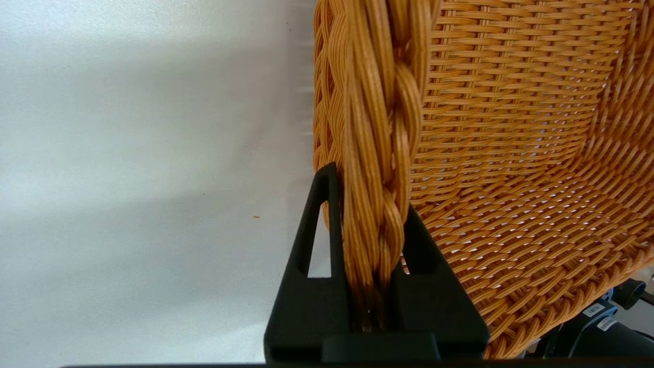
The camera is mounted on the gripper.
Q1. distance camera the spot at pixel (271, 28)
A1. 0.140 meters

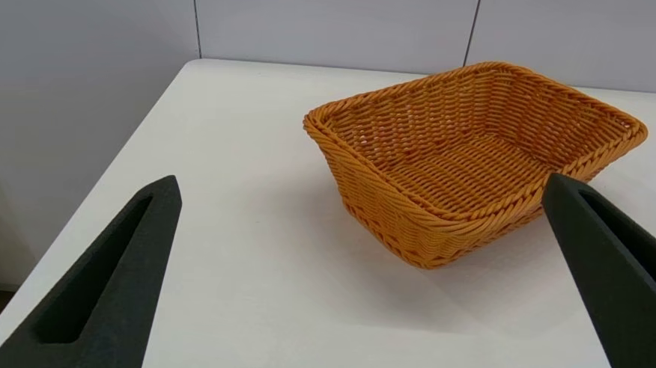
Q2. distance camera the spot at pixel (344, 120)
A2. 0.453 meters

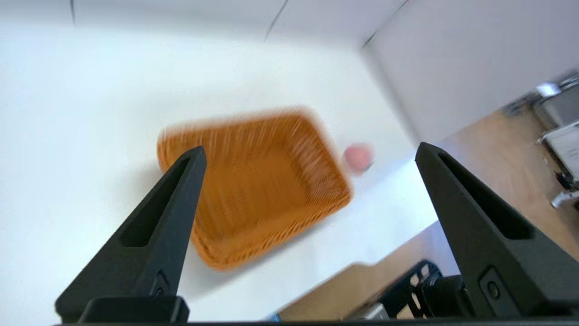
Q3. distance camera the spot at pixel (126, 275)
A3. 0.066 meters

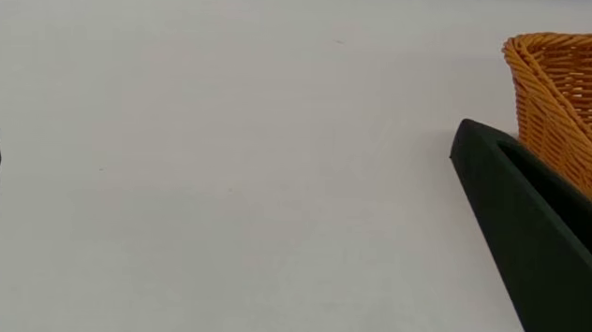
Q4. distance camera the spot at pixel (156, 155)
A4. 0.416 meters

